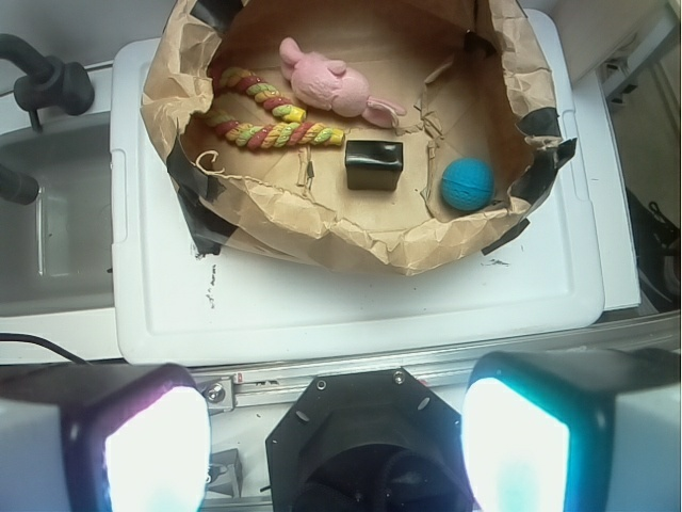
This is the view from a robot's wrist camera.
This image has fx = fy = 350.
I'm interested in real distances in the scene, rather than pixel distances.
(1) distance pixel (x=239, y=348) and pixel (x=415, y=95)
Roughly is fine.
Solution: About 265 mm
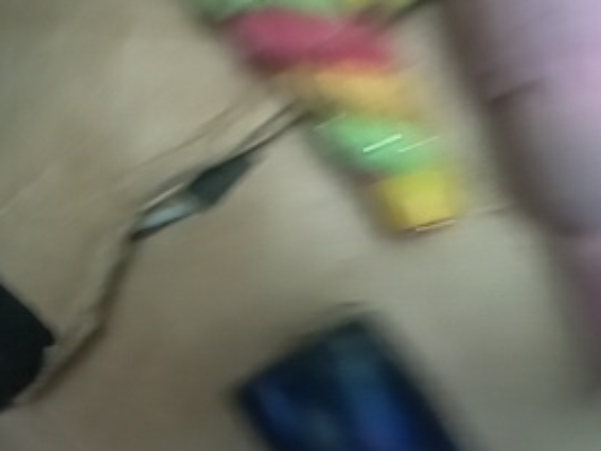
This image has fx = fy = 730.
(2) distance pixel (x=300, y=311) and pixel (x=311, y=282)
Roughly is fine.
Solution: About 6 mm
